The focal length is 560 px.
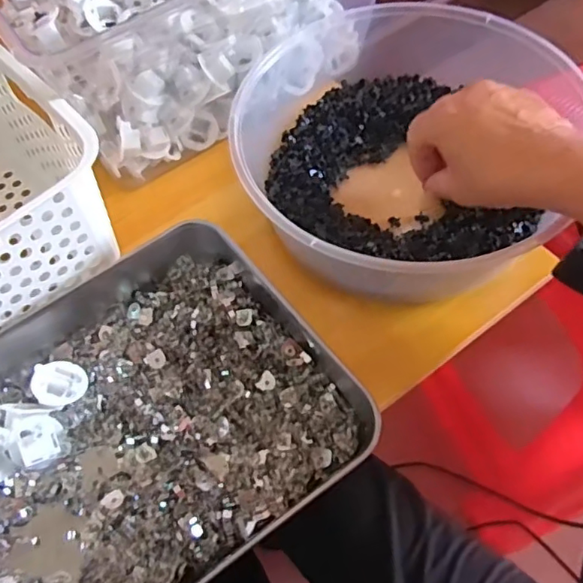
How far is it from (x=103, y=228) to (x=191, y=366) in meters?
0.12

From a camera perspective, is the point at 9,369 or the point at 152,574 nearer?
the point at 152,574

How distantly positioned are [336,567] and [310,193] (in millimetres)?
303

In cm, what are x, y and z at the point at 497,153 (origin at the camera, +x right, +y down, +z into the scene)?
(11.2, -7.5, 31.8)

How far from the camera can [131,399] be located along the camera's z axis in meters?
0.36

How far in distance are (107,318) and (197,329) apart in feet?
0.23

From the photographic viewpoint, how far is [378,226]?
427mm

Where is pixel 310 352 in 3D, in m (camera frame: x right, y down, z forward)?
(0.011, 0.039, 0.349)

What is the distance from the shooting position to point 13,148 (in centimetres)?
47.5

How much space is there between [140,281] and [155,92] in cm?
14.7

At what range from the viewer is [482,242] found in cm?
39.3

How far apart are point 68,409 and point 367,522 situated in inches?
9.94

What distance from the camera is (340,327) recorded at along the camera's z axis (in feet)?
1.30

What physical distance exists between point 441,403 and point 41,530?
52.1 cm

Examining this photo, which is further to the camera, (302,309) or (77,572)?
(302,309)

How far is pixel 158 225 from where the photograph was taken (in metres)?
0.48

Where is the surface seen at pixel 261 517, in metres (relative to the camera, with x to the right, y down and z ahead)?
(-0.017, 0.125, 0.305)

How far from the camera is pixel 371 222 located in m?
0.43

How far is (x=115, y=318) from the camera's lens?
0.39 metres

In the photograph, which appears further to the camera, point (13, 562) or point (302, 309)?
point (302, 309)

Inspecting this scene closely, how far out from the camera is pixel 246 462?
33.9 cm
